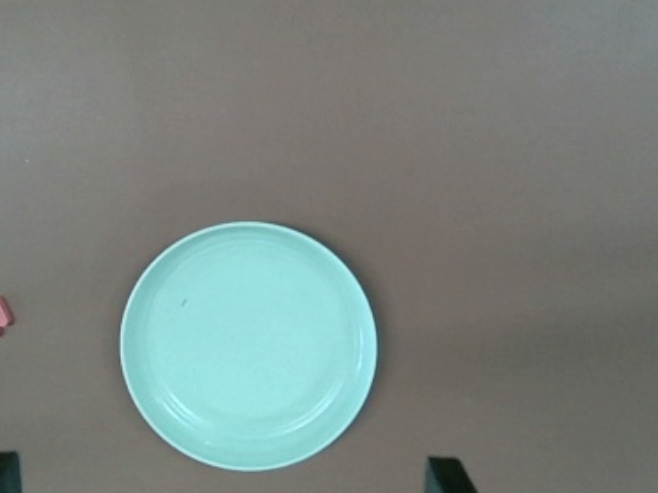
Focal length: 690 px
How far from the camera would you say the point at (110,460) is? 56.4 cm
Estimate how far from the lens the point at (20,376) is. 55.0 cm
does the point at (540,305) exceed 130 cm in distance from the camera no
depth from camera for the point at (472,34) 52.3 cm
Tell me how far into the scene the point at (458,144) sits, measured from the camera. 53.6 cm
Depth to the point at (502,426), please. 57.2 cm
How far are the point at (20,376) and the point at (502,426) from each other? 39.6 cm
